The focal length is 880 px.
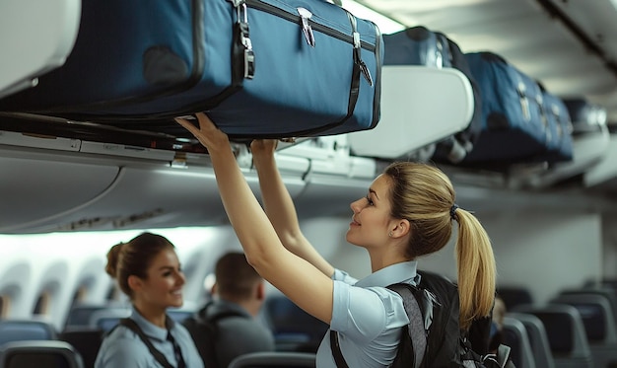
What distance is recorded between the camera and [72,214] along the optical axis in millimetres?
3123

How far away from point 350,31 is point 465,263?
0.80 meters

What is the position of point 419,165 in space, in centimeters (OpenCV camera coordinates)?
(34, -6, 272)

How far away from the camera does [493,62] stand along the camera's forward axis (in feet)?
15.7

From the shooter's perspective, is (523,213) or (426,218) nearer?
(426,218)

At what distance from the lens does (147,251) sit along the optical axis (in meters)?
3.85

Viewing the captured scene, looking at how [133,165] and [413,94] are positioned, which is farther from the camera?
[413,94]

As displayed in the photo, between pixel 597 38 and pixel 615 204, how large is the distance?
669 cm

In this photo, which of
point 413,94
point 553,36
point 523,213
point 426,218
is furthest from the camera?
point 523,213

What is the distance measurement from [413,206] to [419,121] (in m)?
1.39

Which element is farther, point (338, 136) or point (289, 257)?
point (338, 136)

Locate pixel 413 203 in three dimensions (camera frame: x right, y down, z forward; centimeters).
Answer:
(32, 6, 263)

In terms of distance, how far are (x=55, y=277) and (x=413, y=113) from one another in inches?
253

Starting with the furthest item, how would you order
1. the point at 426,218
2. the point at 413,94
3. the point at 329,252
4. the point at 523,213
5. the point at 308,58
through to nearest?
1. the point at 523,213
2. the point at 329,252
3. the point at 413,94
4. the point at 426,218
5. the point at 308,58

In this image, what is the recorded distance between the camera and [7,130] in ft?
7.66

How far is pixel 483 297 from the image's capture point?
2.67 meters

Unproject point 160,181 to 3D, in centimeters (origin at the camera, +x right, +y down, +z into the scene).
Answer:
(-53, -1, 313)

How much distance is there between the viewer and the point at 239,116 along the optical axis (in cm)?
221

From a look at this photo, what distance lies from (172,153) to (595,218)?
327 inches

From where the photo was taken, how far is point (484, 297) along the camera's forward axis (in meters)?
2.67

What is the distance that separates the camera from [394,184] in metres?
2.67

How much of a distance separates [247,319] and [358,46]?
257 cm

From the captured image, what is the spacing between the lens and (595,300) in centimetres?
800
